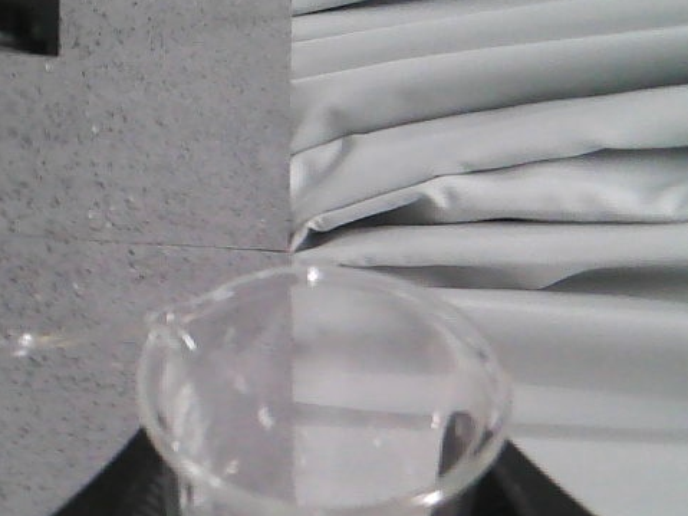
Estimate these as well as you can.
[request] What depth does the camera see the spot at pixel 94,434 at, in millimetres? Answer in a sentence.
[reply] From the viewpoint of this photo, the spot at pixel 94,434 is 380 mm away.
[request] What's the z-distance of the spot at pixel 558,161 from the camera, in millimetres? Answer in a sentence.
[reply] As far as I can tell, the spot at pixel 558,161 is 507 mm from the camera.
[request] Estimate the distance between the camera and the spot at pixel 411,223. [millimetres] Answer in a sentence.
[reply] The depth of the spot at pixel 411,223 is 560 mm.
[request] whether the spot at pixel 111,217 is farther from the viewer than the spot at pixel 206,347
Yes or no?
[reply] Yes.
